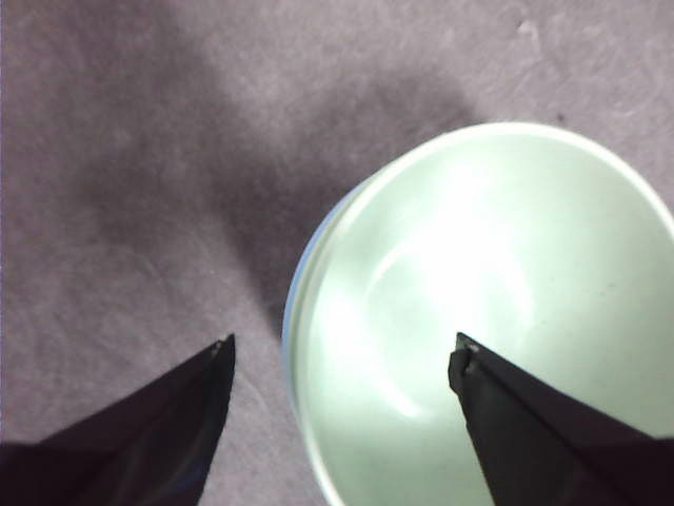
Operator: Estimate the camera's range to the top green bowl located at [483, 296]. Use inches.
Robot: The top green bowl located at [483, 296] sits about 8.7 inches away.
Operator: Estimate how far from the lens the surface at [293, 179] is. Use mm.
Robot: Estimated at 217 millimeters.
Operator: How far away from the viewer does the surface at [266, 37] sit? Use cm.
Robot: 21.7 centimeters or so.
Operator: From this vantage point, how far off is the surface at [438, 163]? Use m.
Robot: 0.172 meters.
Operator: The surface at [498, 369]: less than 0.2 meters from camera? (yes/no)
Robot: yes
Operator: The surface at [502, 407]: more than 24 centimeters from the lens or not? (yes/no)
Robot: no
